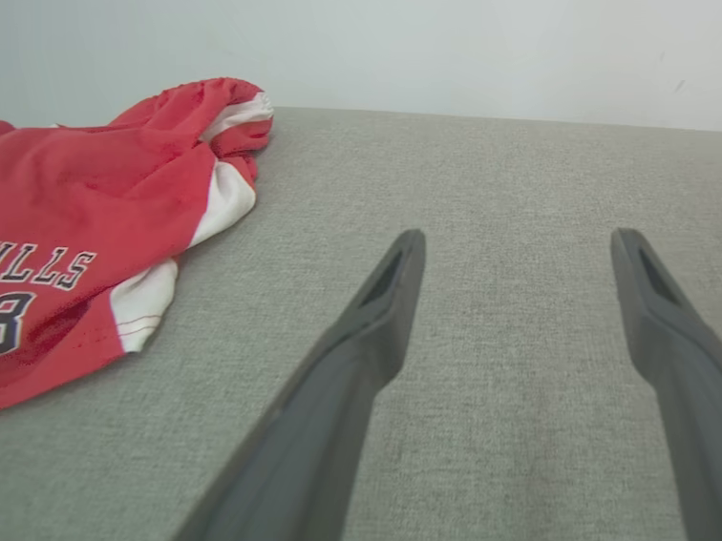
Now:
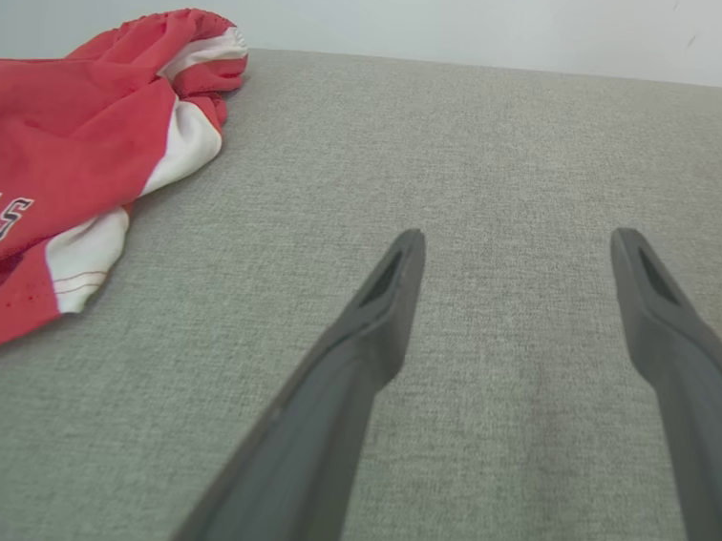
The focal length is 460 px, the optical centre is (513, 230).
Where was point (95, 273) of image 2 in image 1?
[152, 317]
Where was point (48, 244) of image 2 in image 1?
[111, 292]
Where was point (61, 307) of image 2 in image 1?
[125, 347]
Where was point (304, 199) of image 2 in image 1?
[329, 247]
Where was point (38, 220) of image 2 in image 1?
[101, 271]
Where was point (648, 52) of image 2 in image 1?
[638, 99]
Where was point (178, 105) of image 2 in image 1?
[217, 165]
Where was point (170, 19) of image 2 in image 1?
[206, 87]
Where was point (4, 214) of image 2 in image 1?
[71, 266]
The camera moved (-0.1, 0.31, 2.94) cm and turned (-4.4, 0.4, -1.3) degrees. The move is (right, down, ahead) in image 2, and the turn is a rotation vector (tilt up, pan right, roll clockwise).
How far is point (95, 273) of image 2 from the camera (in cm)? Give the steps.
In image 1: (152, 317)
Lens distortion: too large to triangulate
Estimated depth ≈ 17.2 cm
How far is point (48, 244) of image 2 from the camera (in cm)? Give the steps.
In image 1: (111, 292)
Lens distortion: too large to triangulate
Estimated depth ≈ 17.0 cm
